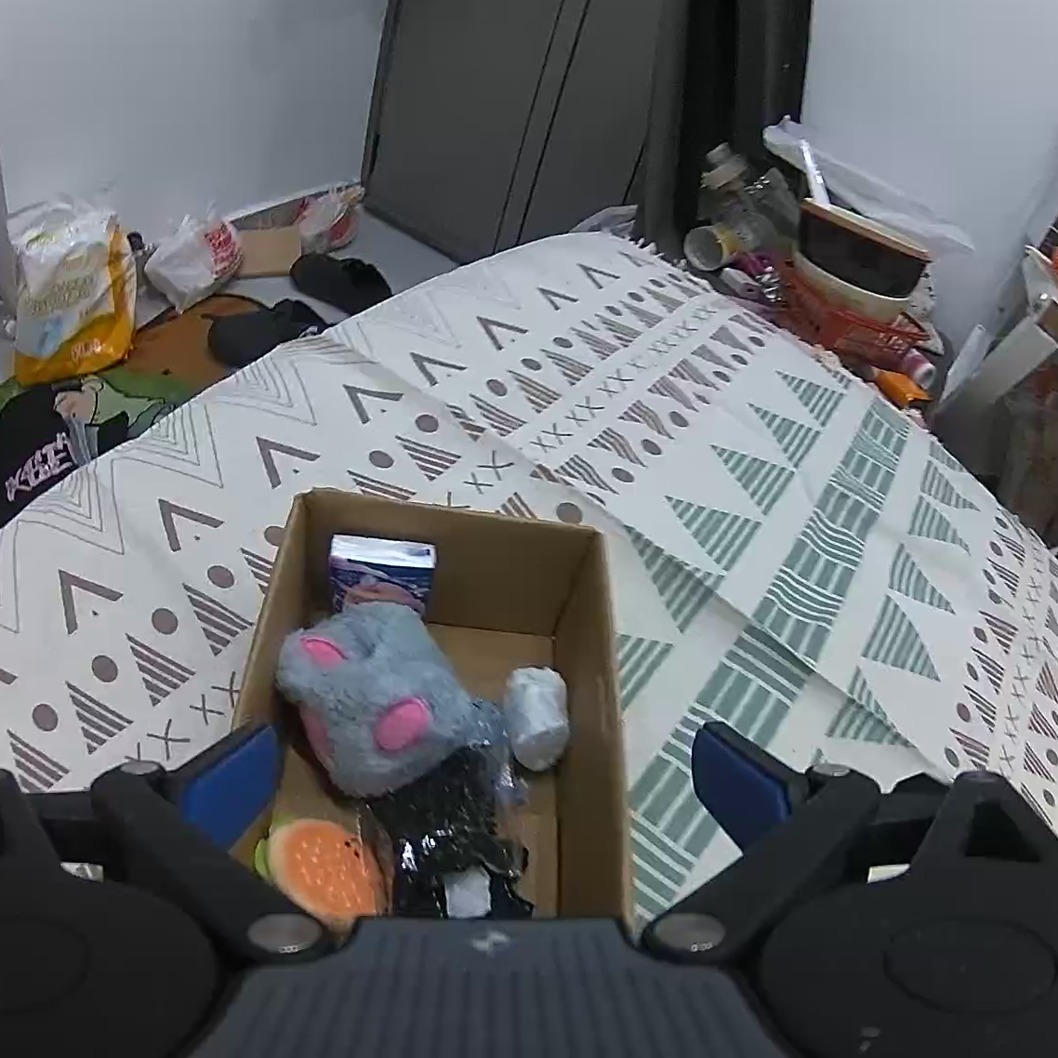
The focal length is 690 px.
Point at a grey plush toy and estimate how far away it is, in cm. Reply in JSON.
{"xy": [383, 707], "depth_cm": 27.0}
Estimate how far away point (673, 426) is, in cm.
54.9
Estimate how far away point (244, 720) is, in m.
0.252
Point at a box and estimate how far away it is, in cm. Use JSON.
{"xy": [518, 588], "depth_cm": 37.1}
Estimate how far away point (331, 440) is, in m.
0.468
